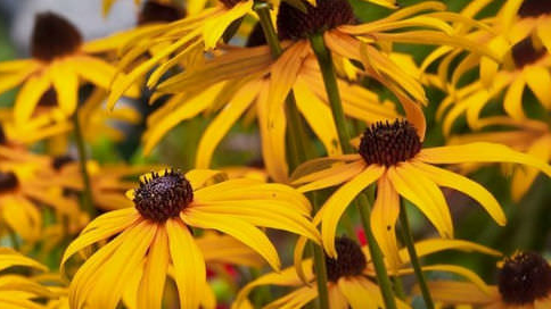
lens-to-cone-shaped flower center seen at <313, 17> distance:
48 cm
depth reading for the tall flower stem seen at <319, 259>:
48 cm
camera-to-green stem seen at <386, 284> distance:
48 cm
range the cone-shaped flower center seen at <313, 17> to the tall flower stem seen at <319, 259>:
6 cm
